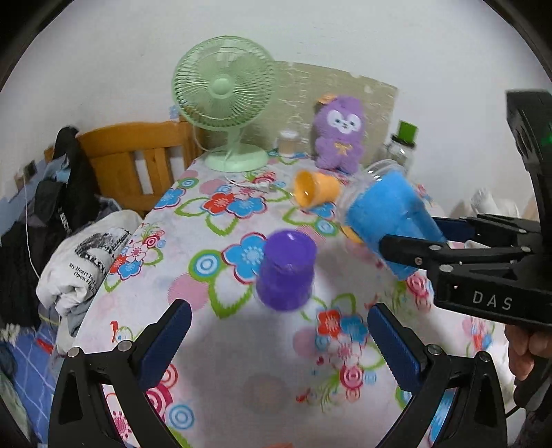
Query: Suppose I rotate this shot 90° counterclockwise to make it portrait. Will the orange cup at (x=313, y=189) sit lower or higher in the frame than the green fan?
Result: higher
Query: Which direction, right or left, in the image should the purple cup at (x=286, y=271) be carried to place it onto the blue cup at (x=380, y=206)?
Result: right
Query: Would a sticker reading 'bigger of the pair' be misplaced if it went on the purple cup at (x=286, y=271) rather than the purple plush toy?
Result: yes
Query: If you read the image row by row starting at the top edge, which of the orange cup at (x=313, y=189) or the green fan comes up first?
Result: the green fan
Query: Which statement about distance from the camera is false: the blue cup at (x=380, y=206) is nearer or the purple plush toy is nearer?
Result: the purple plush toy is nearer
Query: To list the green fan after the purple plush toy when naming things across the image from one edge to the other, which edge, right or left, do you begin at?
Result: right
